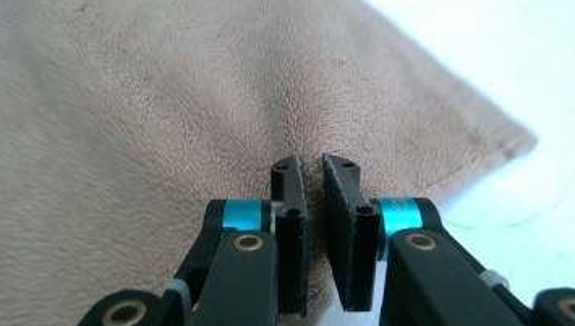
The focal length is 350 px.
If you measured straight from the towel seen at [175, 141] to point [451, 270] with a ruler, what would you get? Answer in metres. approx. 0.125 metres
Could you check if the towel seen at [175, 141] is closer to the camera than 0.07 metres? nope
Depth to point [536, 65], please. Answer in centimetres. approx. 17.1 centimetres
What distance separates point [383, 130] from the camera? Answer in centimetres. approx. 15.1 centimetres
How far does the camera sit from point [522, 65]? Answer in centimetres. approx. 17.1 centimetres
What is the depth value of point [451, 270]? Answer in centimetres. approx. 6.3 centimetres
